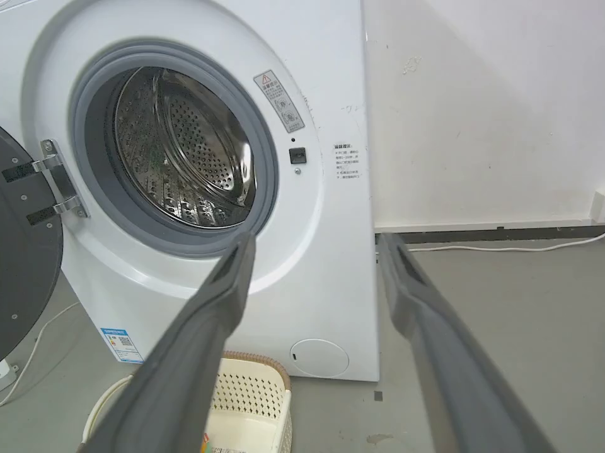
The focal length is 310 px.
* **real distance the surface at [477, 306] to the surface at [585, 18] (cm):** 73.0
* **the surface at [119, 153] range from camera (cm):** 57.2
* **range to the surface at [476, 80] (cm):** 77.6
